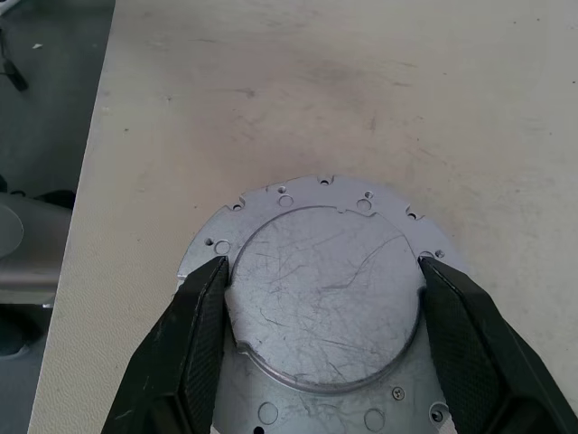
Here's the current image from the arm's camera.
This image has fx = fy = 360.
> Is the spot at (x=478, y=154) further away from the camera than the lid @ (x=325, y=299)?
yes
> For my depth test, please say which of the spot at (x=533, y=202) and the spot at (x=385, y=301) is the farther object. Answer in a sentence.
My answer is the spot at (x=533, y=202).
> Okay, the spot at (x=138, y=385) versus the spot at (x=291, y=287): which one's closer to the camera? Tell me briefly.
The spot at (x=138, y=385), I think.
> Let me know the depth of the spot at (x=68, y=419). In millimetres, please. Tell me briefly.
Roughly 115 mm from the viewpoint.
> i need the depth for the spot at (x=406, y=321)
In millimetres, please. Answer in a sentence.
The depth is 90 mm.
